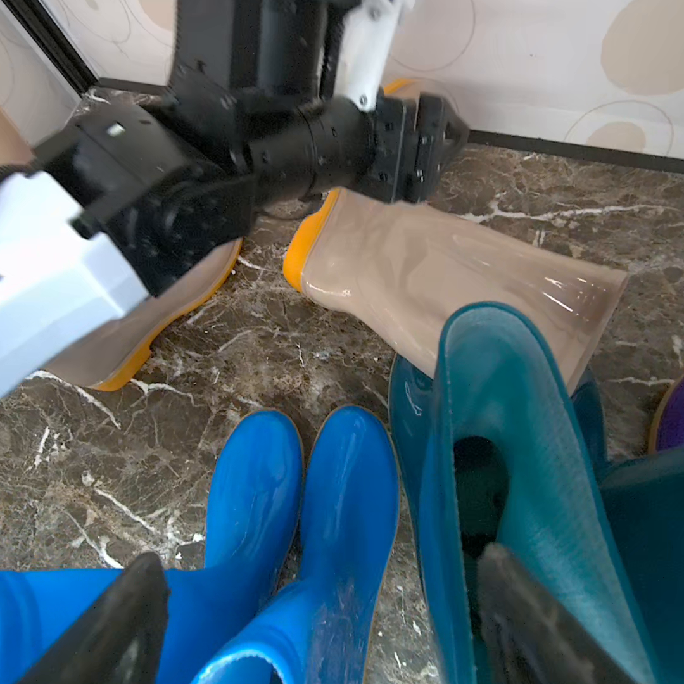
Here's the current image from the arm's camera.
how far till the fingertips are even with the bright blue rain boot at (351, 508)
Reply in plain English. The fingertips would draw even with the bright blue rain boot at (351, 508) after a forward move of 0.181 m.
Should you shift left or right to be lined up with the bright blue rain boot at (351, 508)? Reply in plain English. Measured against the claw, the bright blue rain boot at (351, 508) lies right.
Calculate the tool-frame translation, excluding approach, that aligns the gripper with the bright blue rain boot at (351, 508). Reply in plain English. To center the bright blue rain boot at (351, 508) on the tool axis, the gripper moves 0.022 m right and 0.182 m down.
